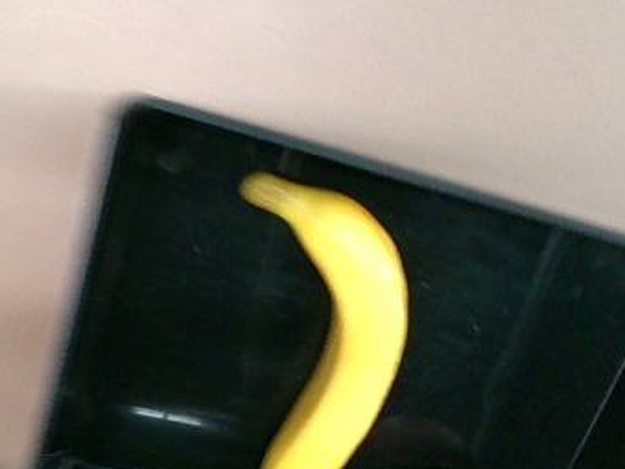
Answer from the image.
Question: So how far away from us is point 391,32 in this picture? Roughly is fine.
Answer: Approximately 36 centimetres.

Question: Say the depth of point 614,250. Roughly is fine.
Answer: Depth: 42 centimetres.

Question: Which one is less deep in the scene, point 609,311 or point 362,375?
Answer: Point 362,375, it seems.

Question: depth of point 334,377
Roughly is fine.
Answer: 37 centimetres, roughly.

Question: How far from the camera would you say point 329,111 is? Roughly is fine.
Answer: Somewhere near 37 centimetres.

